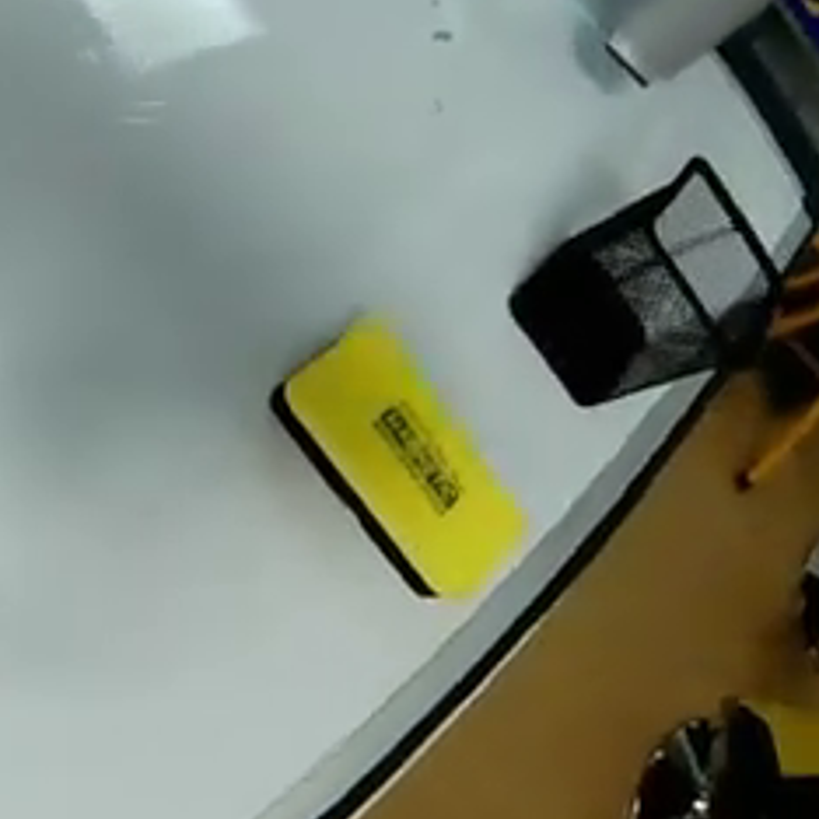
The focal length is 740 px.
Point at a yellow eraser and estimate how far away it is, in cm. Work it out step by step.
Pixel: (365, 414)
Edges: (318, 353), (488, 571)
Size in pixels = √((488 - 318)² + (571 - 353)²) = 276 px
Physical size ≈ 10.9 cm
Distance = focal length × physical size / size in pixels = 740 × 10.9 / 276 = 29.2 cm
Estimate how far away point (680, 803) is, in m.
1.265
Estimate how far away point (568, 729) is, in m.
1.223
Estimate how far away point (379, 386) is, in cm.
27.8
